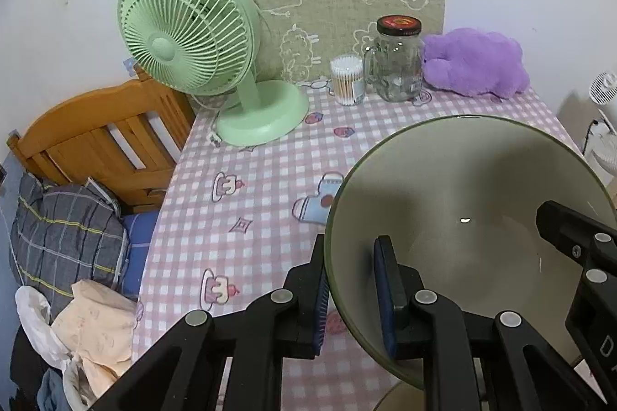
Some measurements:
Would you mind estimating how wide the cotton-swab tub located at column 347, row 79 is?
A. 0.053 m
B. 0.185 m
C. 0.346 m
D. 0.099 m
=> A
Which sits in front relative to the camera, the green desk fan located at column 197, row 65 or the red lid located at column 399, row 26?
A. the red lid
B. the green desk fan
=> B
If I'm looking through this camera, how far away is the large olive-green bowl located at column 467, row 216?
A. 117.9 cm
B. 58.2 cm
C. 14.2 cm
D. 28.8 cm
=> C
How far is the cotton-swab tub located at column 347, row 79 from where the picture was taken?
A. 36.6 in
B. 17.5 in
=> B
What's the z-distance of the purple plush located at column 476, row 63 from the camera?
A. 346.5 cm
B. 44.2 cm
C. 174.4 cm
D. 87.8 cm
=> B
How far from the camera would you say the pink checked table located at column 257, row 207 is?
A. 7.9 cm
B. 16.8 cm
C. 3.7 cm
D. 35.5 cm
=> D
